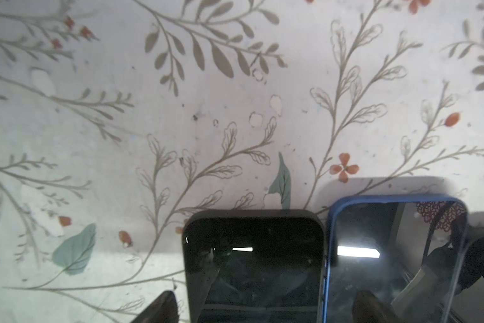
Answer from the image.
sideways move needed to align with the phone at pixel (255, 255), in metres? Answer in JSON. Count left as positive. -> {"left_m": 0.008}
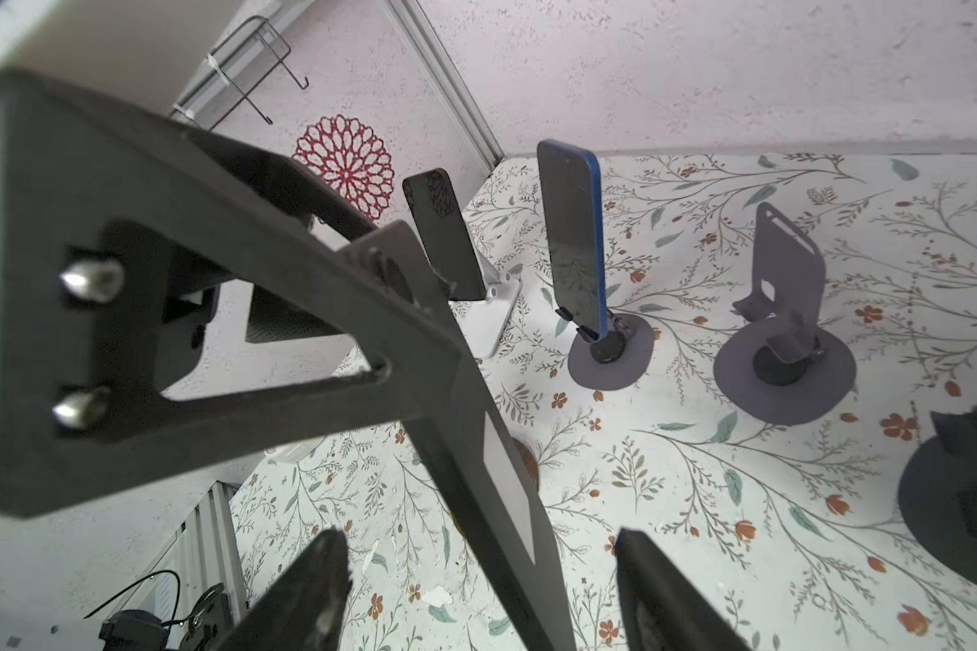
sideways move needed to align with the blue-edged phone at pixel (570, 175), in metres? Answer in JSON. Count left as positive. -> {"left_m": -0.060}
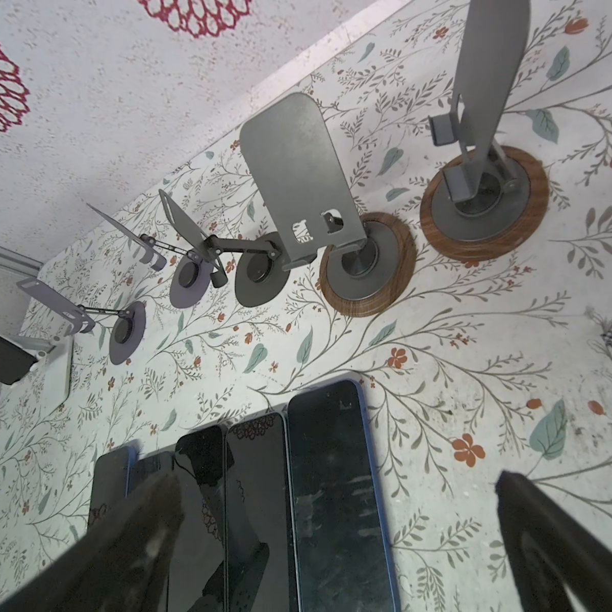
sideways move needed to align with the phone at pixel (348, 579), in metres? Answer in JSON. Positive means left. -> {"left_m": -0.005}
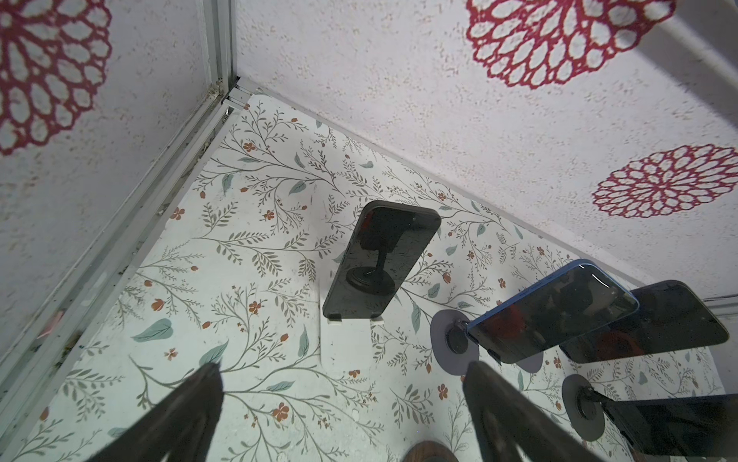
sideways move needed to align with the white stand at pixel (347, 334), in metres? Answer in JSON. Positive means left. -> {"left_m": 0.005}
